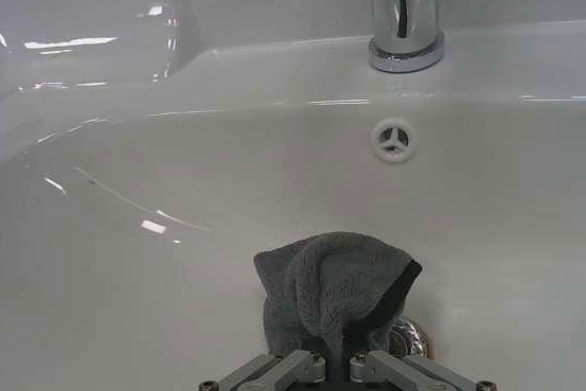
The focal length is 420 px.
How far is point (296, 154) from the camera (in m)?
0.275
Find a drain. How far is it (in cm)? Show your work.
Pixel: (393, 136)
Endpoints: (370, 140), (415, 140)
Size in pixels = 415 - 370 = 45 px
True size ≈ 2.7 cm
Depth = focal length · true size / size in pixels = 420 · 2.7 / 45 = 25.2 cm
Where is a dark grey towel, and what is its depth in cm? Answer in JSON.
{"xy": [336, 287], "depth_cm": 18.6}
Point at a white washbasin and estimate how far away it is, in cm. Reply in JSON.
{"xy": [131, 199], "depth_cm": 31.5}
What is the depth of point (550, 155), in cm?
23.2
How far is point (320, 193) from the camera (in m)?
0.286
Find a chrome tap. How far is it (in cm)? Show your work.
Pixel: (407, 41)
Endpoints: (374, 33), (442, 33)
Size in pixels = 442 - 374 = 68 px
True size ≈ 4.2 cm
Depth = focal length · true size / size in pixels = 420 · 4.2 / 68 = 25.9 cm
